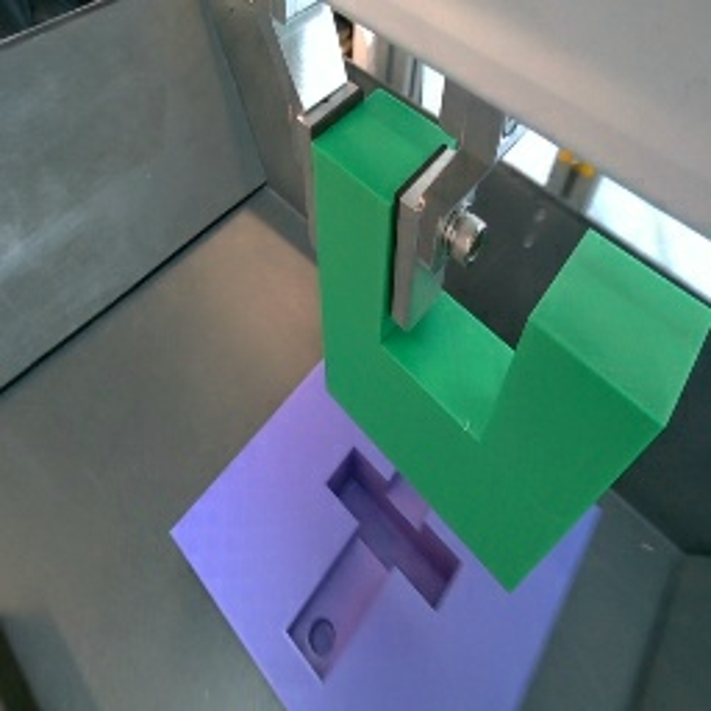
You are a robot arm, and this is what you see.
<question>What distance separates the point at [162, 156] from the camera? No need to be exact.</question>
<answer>Approximately 495 mm.</answer>
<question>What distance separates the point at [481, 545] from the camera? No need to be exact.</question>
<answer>Approximately 162 mm.</answer>
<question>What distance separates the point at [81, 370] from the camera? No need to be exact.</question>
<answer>Approximately 430 mm.</answer>
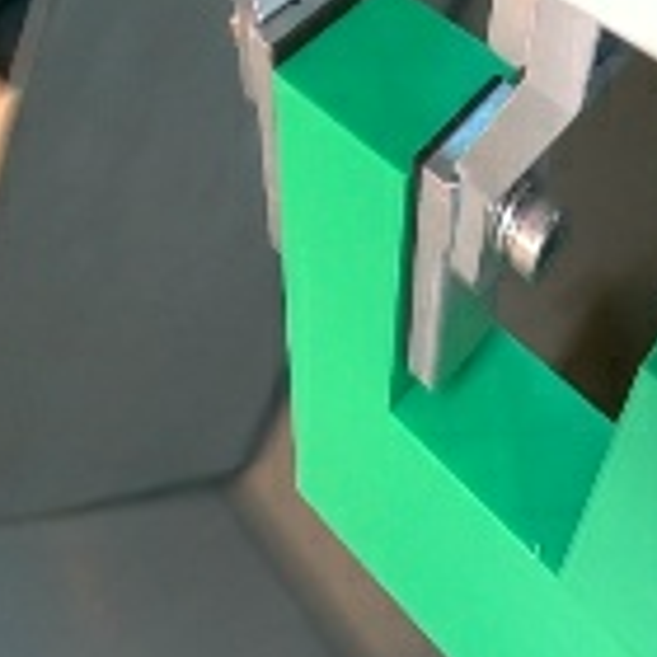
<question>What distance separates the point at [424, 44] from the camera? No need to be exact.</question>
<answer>Approximately 128 mm.</answer>
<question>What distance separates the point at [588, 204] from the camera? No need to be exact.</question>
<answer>Approximately 406 mm.</answer>
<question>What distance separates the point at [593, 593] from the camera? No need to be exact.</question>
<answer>Approximately 119 mm.</answer>
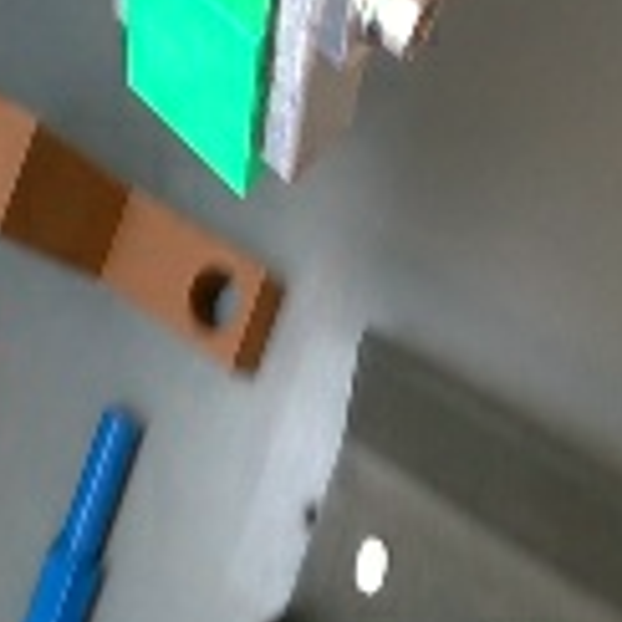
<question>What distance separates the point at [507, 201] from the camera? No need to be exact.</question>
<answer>Approximately 305 mm.</answer>
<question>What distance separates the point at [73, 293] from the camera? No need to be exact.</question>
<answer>Approximately 336 mm.</answer>
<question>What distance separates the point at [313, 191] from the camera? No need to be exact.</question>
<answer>Approximately 320 mm.</answer>
